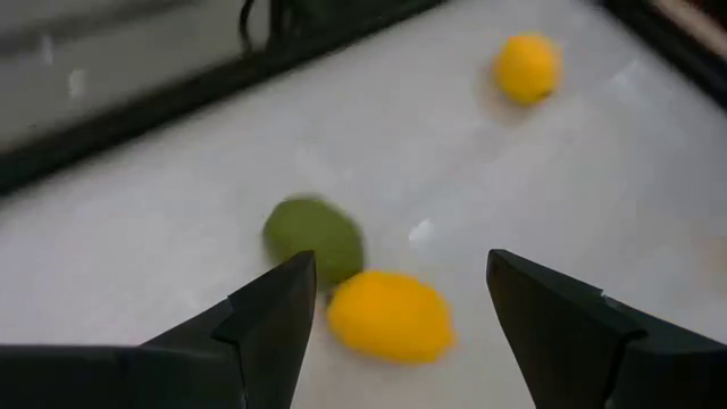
Measure how far the yellow fruit at (390, 315) is from the gripper's fingertips. [millimeters]
82 mm
